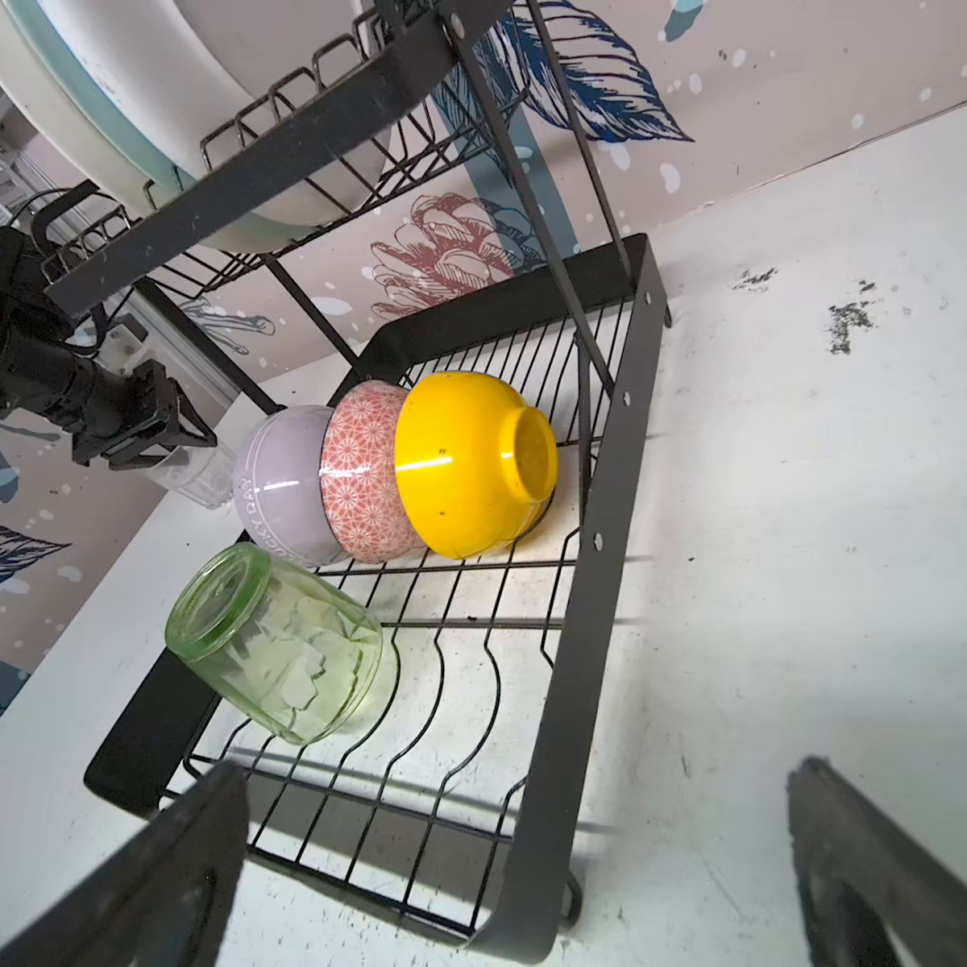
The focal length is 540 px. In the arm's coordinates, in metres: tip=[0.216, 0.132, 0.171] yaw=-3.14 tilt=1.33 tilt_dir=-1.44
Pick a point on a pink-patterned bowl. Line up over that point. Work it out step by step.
Pink-patterned bowl: at (369, 521)
Going straight down, the gripper lands at: (735, 947)
Gap right in the picture: about -0.141 m
Gap up in the picture: about 0.187 m
Picture right, in the arm's axes = (cos(yaw), sin(yaw)) = (cos(-3.14), sin(-3.14)) = (-1.000, -0.002)
Picture up, in the arm's axes = (-sin(yaw), cos(yaw)) = (0.002, -1.000)
Move = gap right * picture right + gap up * picture up = -0.141 * (-1.000, -0.002) + 0.187 * (0.002, -1.000) = (0.141, -0.187) m
Target = tip + move = (0.216, 0.132) + (0.141, -0.187) = (0.357, -0.055) m
Length of the move = sqrt(0.141^2 + (-0.187)^2) = 0.234 m
Already lined up (within 0.02 m)? 0.234 >= 0.02, so no
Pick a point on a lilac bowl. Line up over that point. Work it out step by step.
Lilac bowl: at (277, 498)
Going straight down, the gripper lands at: (735, 947)
Gap right in the picture: about -0.208 m
Gap up in the picture: about 0.219 m
Picture right, in the arm's axes = (cos(yaw), sin(yaw)) = (cos(-3.14), sin(-3.14)) = (-1.000, -0.002)
Picture up, in the arm's axes = (-sin(yaw), cos(yaw)) = (0.002, -1.000)
Move = gap right * picture right + gap up * picture up = -0.208 * (-1.000, -0.002) + 0.219 * (0.002, -1.000) = (0.208, -0.219) m
Target = tip + move = (0.216, 0.132) + (0.208, -0.219) = (0.424, -0.087) m
Length of the move = sqrt(0.208^2 + (-0.219)^2) = 0.302 m
Already lined up (within 0.02 m)? 0.302 >= 0.02, so no
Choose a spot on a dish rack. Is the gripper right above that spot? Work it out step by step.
Dish rack: at (417, 814)
Going straight down, the gripper lands at: (735, 947)
Gap right in the picture: about -0.139 m
Gap up in the picture: about 0.059 m
Picture right, in the arm's axes = (cos(yaw), sin(yaw)) = (cos(-3.14), sin(-3.14)) = (-1.000, -0.002)
Picture up, in the arm's axes = (-sin(yaw), cos(yaw)) = (0.002, -1.000)
Move = gap right * picture right + gap up * picture up = -0.139 * (-1.000, -0.002) + 0.059 * (0.002, -1.000) = (0.139, -0.059) m
Target = tip + move = (0.216, 0.132) + (0.139, -0.059) = (0.355, 0.073) m
Length of the move = sqrt(0.139^2 + (-0.059)^2) = 0.151 m
Lined up (within 0.02 m)? 0.151 >= 0.02, so no
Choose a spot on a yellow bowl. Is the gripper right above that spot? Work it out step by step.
Yellow bowl: at (476, 461)
Going straight down, the gripper lands at: (735, 947)
Gap right in the picture: about -0.060 m
Gap up in the picture: about 0.183 m
Picture right, in the arm's axes = (cos(yaw), sin(yaw)) = (cos(-3.14), sin(-3.14)) = (-1.000, -0.002)
Picture up, in the arm's axes = (-sin(yaw), cos(yaw)) = (0.002, -1.000)
Move = gap right * picture right + gap up * picture up = -0.060 * (-1.000, -0.002) + 0.183 * (0.002, -1.000) = (0.060, -0.183) m
Target = tip + move = (0.216, 0.132) + (0.060, -0.183) = (0.276, -0.051) m
Length of the move = sqrt(0.060^2 + (-0.183)^2) = 0.193 m
Lined up (within 0.02 m)? 0.193 >= 0.02, so no
